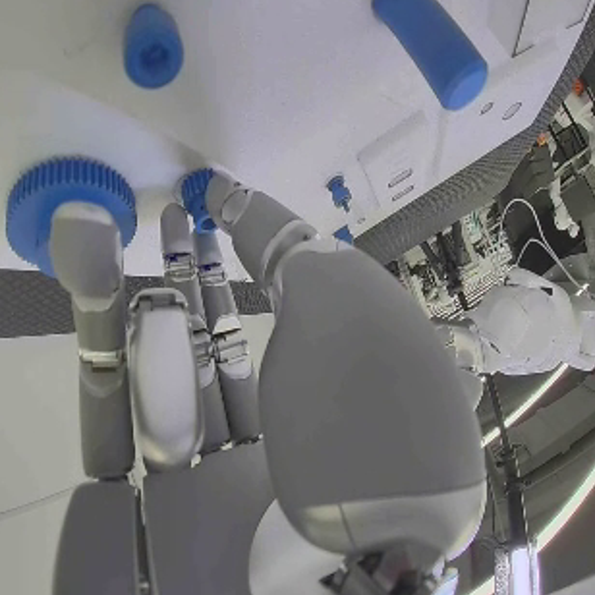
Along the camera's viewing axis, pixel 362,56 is 8.8 centimetres out.
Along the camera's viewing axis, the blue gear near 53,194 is 6.9 centimetres out.
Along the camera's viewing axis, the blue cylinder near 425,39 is 5.6 centimetres out.
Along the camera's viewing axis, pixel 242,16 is 5.8 centimetres out.
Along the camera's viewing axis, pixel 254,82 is 8.4 centimetres out.
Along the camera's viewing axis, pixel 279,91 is 9.3 centimetres out.
